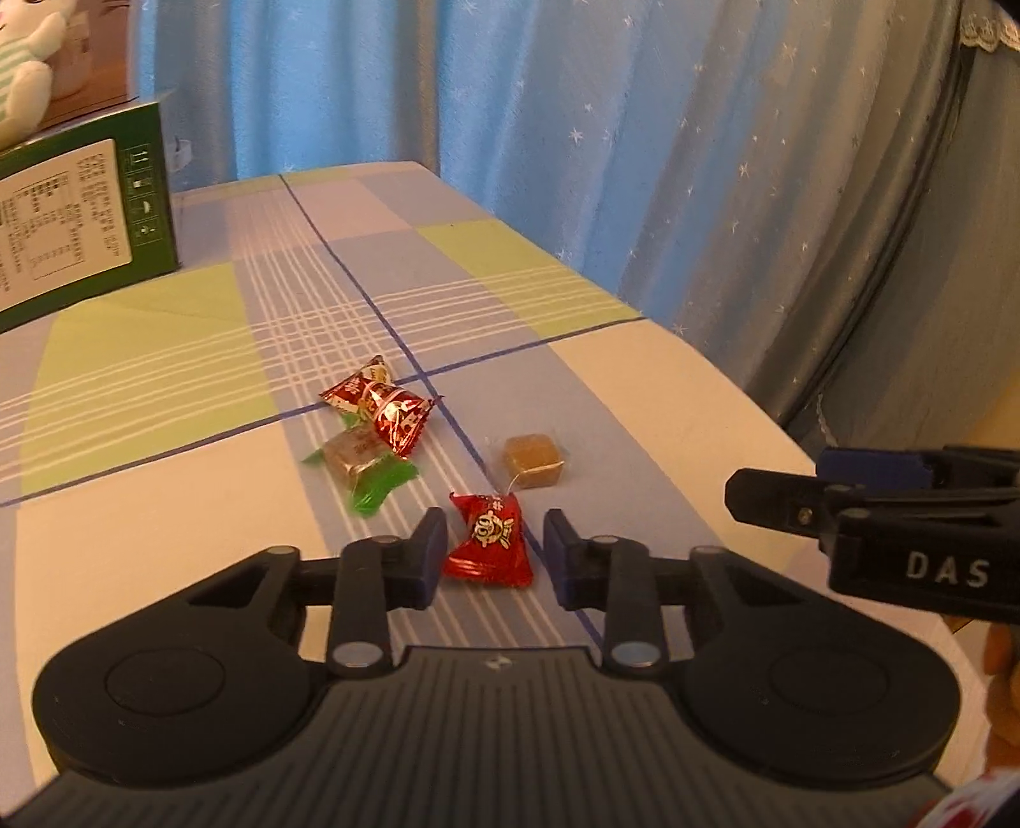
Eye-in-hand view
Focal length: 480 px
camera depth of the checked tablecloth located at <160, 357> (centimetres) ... 21
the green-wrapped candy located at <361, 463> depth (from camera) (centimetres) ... 17
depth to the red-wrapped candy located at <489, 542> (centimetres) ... 16
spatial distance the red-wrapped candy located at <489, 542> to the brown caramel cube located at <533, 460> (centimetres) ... 5
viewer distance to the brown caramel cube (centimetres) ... 19
